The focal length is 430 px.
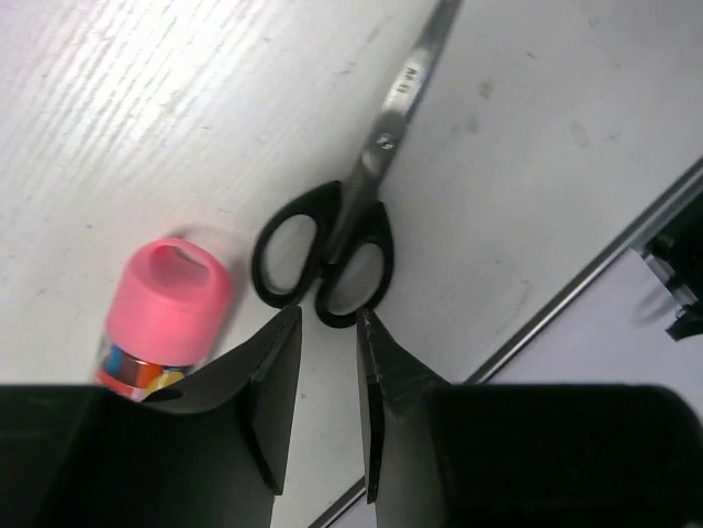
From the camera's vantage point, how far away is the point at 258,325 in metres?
0.209

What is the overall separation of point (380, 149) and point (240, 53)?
0.066m

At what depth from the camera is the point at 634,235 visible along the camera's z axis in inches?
8.62

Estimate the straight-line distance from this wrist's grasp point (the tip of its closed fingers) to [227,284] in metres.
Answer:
0.049

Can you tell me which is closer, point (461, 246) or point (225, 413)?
point (225, 413)

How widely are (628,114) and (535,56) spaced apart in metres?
0.055

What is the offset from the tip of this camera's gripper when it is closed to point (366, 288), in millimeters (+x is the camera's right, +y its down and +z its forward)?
(17, -7, 60)

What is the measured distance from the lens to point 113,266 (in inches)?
7.38

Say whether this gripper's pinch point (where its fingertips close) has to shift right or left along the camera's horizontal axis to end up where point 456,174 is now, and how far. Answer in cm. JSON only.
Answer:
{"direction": "right", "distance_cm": 5.6}

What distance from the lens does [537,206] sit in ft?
0.674

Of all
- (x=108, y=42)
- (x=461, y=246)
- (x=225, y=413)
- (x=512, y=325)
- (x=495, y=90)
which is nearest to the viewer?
(x=225, y=413)

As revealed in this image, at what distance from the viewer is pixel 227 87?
0.167 meters

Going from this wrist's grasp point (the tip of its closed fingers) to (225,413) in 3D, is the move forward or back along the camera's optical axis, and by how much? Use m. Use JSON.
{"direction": "back", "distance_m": 0.086}

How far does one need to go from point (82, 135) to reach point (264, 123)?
70mm

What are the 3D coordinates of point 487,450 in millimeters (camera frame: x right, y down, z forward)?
(11, 13, 31)

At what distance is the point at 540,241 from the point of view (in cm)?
21.3

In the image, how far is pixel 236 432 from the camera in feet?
0.223

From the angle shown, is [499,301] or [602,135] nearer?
[602,135]

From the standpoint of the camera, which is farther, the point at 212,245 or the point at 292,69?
the point at 212,245

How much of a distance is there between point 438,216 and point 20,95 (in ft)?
0.571

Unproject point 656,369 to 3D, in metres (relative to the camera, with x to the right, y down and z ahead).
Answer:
(0.187, 0.060, 0.254)

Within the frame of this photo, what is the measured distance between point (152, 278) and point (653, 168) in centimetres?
23.2

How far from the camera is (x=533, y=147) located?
0.194m

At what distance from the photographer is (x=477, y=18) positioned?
17.0cm

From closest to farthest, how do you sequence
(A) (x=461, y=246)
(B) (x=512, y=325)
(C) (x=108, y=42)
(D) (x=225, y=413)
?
(D) (x=225, y=413)
(C) (x=108, y=42)
(A) (x=461, y=246)
(B) (x=512, y=325)

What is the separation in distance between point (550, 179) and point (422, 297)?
0.082 meters

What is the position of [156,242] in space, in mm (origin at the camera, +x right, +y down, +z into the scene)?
(-73, -10, 169)
